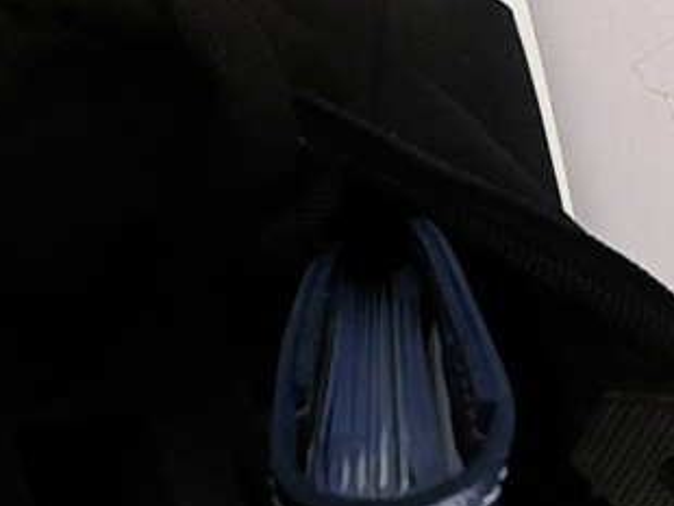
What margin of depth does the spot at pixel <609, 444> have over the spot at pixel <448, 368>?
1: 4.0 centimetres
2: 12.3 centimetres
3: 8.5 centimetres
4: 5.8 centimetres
1: 4.0 centimetres
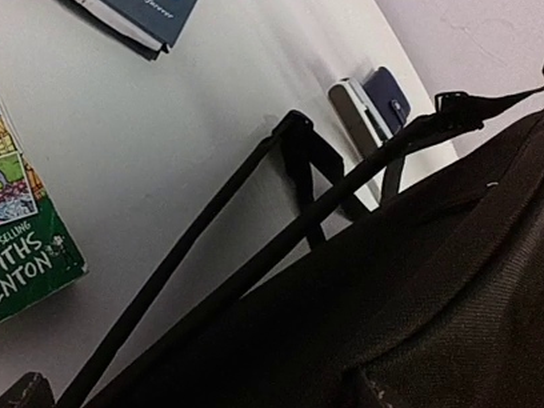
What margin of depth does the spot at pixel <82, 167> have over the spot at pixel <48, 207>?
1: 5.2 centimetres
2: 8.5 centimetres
1: 5.2 centimetres
